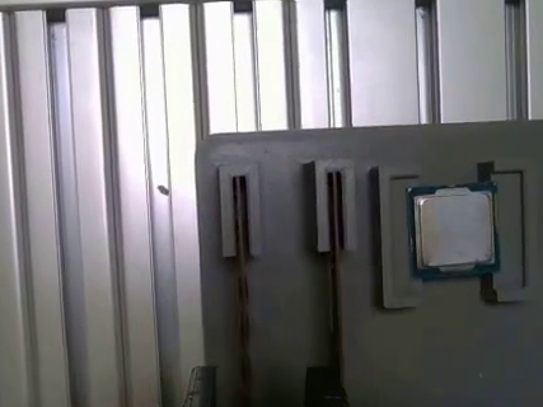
How wide does the square silver CPU chip measure? Give it in inches. Return JSON. -> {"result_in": 1.4}
